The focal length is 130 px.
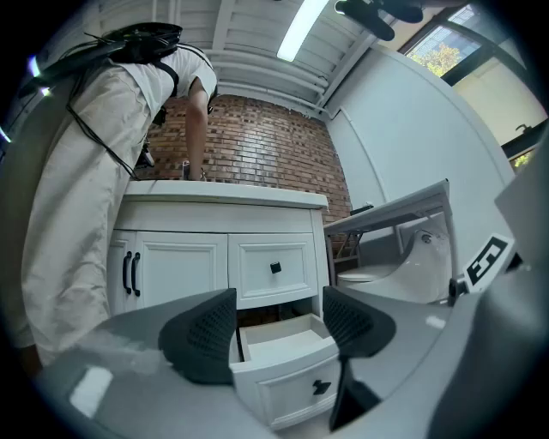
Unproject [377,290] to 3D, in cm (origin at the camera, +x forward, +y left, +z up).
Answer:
(44.7, -45.1, -30.9)

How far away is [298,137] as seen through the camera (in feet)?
4.02

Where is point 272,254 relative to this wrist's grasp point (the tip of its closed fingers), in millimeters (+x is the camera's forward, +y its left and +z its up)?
(280, 20, -49)

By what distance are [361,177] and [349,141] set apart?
45.8 centimetres

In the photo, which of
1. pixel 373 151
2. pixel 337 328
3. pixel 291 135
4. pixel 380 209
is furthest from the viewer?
pixel 291 135

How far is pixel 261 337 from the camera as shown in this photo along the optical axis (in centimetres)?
30.4

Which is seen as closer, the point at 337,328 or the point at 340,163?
the point at 337,328

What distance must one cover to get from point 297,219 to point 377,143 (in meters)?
1.21

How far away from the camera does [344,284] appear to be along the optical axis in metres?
0.60

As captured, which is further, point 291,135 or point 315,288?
point 291,135

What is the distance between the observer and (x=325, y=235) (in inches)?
33.90

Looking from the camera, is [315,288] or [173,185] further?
[315,288]

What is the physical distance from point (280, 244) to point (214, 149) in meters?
0.97

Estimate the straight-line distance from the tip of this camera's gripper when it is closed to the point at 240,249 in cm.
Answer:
27.7

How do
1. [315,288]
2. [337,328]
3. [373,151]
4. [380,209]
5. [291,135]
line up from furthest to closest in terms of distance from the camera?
[291,135], [373,151], [380,209], [315,288], [337,328]

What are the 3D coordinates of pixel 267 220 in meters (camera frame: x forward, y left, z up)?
(0.412, 0.029, 0.000)

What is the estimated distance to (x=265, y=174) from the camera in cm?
98.3

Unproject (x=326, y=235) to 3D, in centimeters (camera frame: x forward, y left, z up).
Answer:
(85.9, -34.6, -10.1)

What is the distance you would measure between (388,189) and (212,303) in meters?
1.29

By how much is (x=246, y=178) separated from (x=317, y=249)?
2.424ft

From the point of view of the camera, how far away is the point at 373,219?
539 millimetres

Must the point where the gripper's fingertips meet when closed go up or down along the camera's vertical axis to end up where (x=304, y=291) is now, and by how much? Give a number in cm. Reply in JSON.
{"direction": "down", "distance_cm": 17.7}

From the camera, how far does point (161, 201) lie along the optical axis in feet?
1.05

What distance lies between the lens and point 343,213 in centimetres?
113.0

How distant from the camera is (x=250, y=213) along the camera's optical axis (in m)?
0.40

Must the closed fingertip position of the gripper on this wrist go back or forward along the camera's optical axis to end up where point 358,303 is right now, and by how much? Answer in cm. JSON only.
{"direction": "back", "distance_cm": 5.5}

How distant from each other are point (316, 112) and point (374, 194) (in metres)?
1.50
